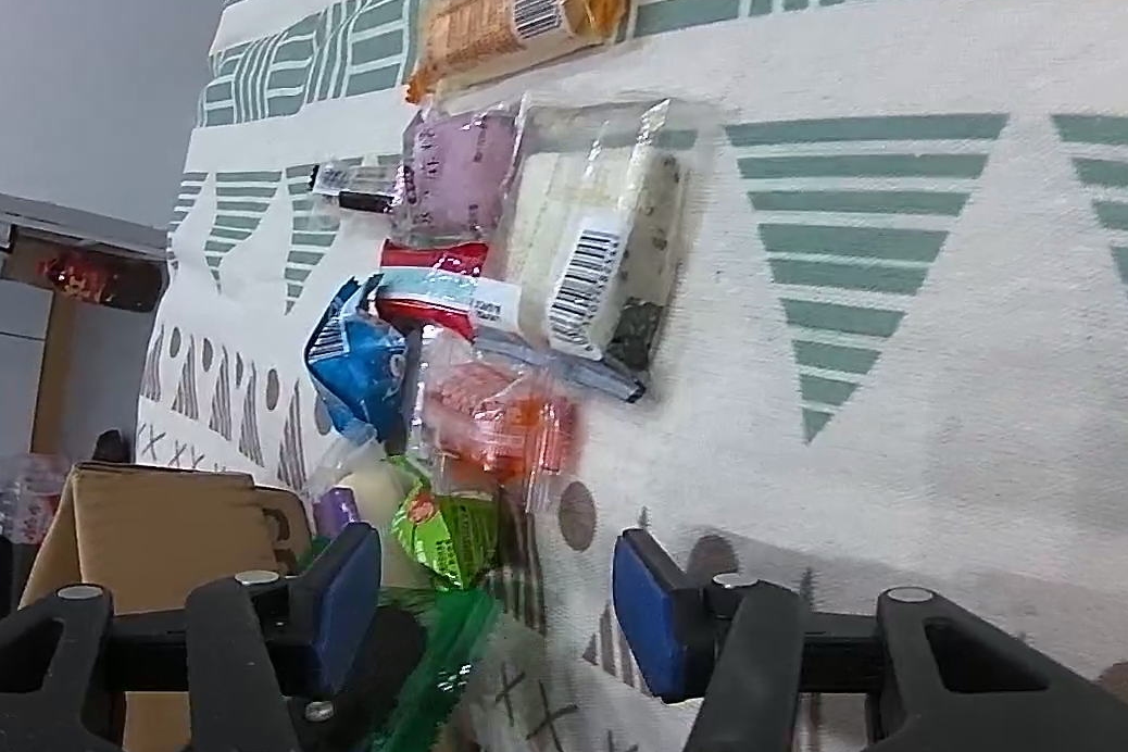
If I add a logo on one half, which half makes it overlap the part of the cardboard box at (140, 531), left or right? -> left
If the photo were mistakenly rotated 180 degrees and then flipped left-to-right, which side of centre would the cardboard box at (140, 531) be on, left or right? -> left
